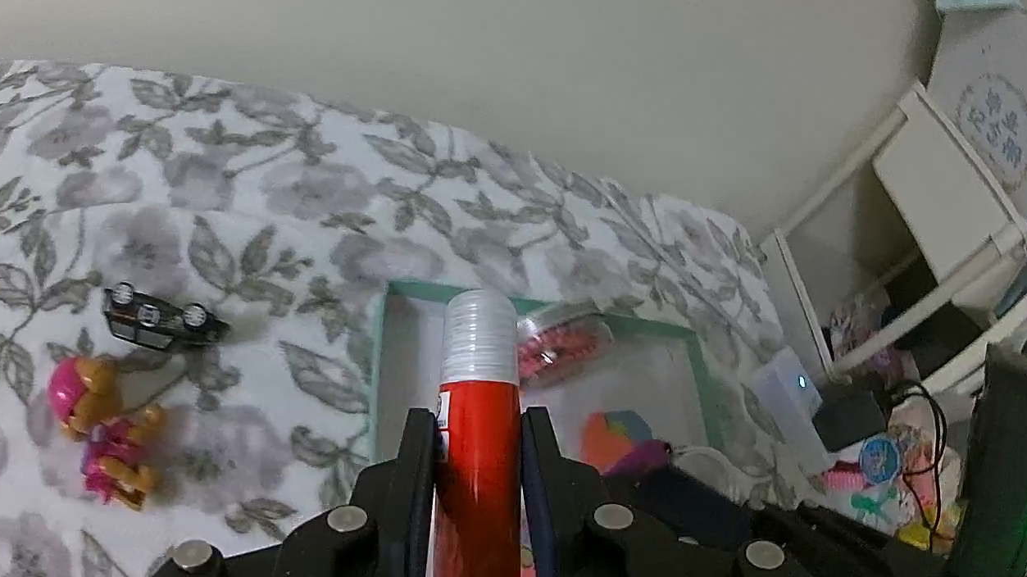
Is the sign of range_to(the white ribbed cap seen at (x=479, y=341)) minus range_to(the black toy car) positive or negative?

negative

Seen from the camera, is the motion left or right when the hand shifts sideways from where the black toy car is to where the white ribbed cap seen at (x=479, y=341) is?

right

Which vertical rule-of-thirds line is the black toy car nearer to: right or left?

left

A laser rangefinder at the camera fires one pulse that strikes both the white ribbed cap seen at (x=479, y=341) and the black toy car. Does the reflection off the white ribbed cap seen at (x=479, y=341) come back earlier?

yes

